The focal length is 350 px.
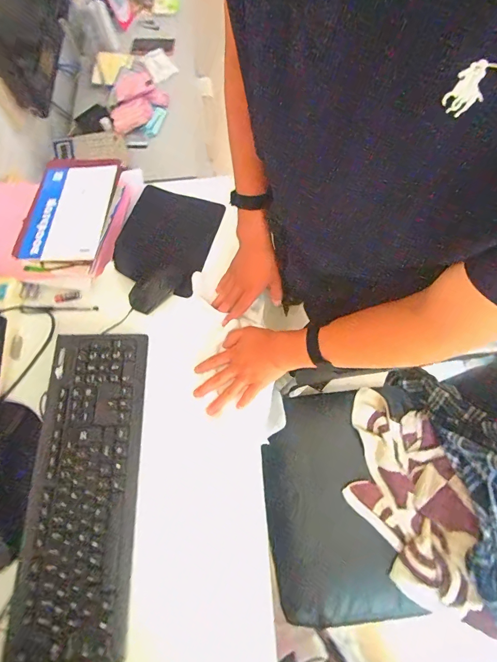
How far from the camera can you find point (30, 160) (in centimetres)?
87.3

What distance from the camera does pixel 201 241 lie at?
2.154 ft

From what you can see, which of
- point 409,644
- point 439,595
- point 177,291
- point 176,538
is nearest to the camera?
point 176,538

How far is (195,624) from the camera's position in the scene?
19.74 inches

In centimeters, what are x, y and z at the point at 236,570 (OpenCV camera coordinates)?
(-1.8, 33.5, 51.9)

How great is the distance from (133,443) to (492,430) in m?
0.624

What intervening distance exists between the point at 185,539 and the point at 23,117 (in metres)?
1.028

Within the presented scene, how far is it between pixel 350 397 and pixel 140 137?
0.931 metres

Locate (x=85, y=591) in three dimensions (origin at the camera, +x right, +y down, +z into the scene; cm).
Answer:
(-22.0, 34.7, 49.7)

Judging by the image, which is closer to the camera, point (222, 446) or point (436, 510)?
point (222, 446)

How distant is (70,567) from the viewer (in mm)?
501

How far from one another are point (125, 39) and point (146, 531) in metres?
1.364

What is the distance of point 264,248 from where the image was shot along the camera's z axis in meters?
0.525

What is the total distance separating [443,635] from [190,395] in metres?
0.789

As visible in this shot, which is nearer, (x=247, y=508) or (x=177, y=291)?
(x=247, y=508)

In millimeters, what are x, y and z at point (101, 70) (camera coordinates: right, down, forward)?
(-455, -805, 1005)

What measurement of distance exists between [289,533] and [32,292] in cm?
73.6

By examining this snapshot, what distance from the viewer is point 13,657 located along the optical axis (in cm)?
46.7

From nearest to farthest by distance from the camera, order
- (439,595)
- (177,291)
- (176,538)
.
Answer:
1. (176,538)
2. (177,291)
3. (439,595)

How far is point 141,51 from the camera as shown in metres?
1.066

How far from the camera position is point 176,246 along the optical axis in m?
0.649

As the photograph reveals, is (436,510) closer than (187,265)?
No

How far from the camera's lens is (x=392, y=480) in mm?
786
